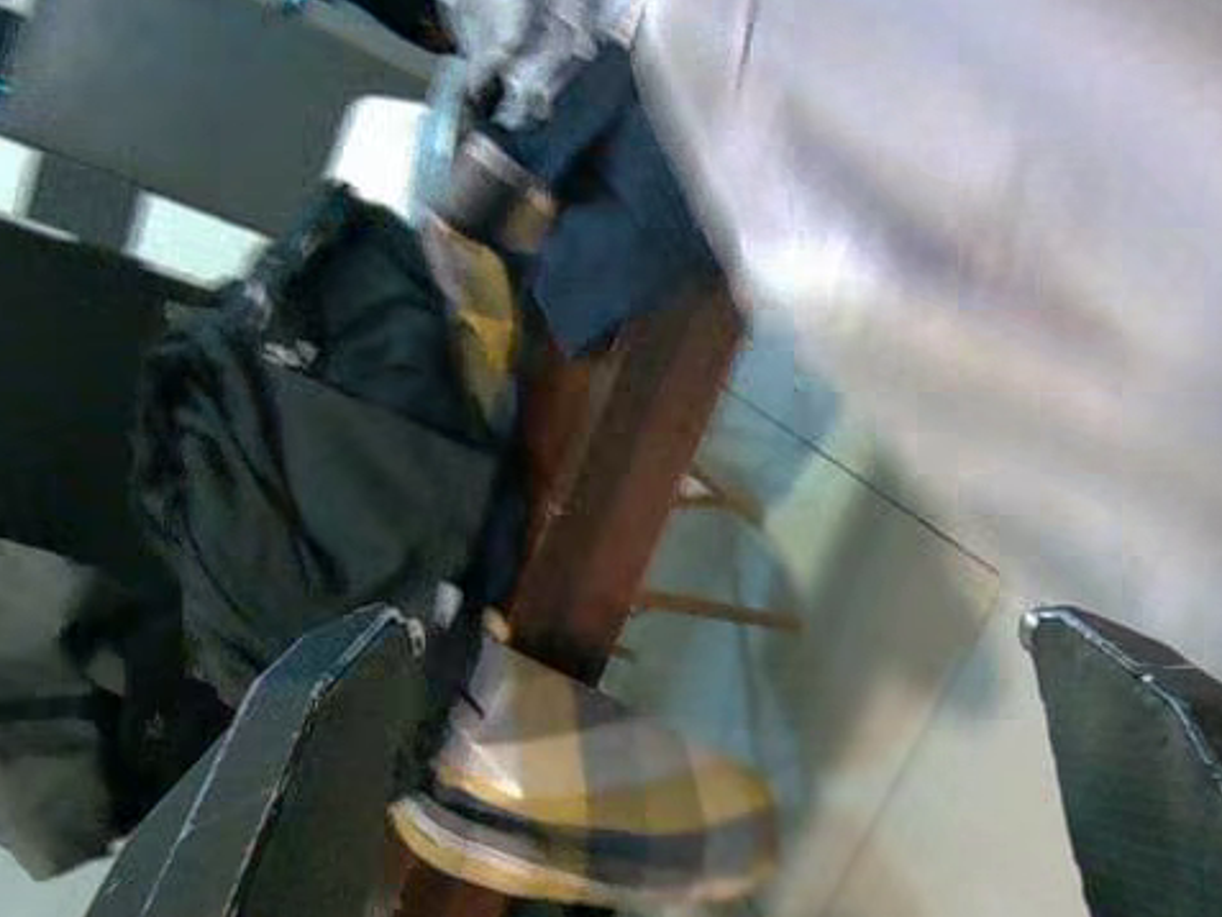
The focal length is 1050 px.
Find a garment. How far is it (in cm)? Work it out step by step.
Pixel: (564, 797)
Edge pixels: (552, 898), (642, 717)
Size in pixels = sqrt((642 - 552)**2 + (898 - 717)**2) = 202 px
Physical size ~ 11.8 cm
Depth = focal length * physical size / size in pixels = 1050 * 11.8 / 202 = 61.3 cm
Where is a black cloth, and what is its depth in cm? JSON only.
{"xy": [313, 449], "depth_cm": 59.9}
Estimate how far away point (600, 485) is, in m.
0.57
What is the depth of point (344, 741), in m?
0.09
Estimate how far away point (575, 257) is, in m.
0.56
